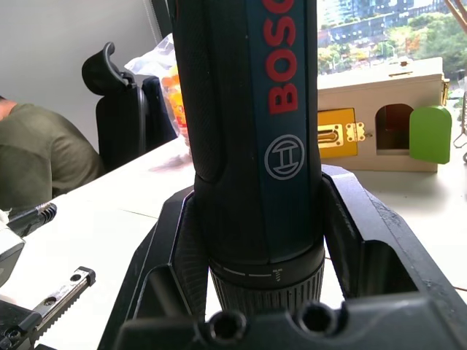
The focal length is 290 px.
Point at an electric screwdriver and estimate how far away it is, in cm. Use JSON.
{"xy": [246, 56], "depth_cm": 5.9}
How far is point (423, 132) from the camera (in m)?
0.31
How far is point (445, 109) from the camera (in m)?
0.29
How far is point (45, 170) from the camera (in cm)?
78.0
